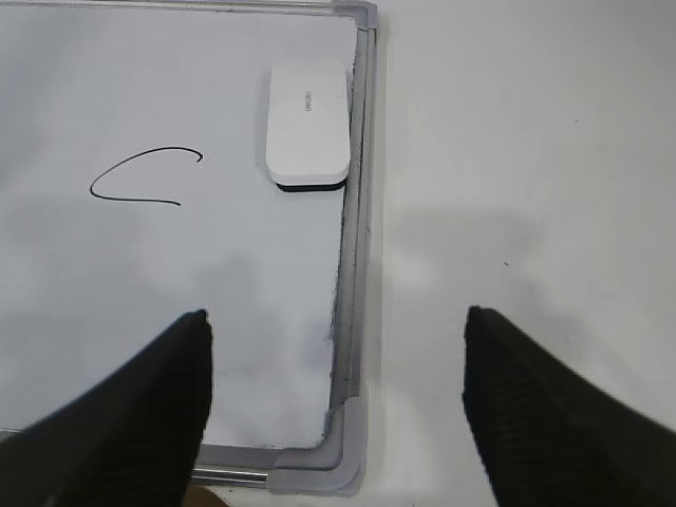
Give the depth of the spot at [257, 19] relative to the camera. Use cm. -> Approximately 51.1 cm.
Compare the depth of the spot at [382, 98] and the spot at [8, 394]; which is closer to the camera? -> The spot at [8, 394].
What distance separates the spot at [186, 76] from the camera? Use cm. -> Approximately 45.9 cm.
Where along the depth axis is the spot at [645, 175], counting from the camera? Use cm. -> Approximately 39.8 cm.
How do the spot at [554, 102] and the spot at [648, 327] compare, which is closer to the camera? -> The spot at [648, 327].
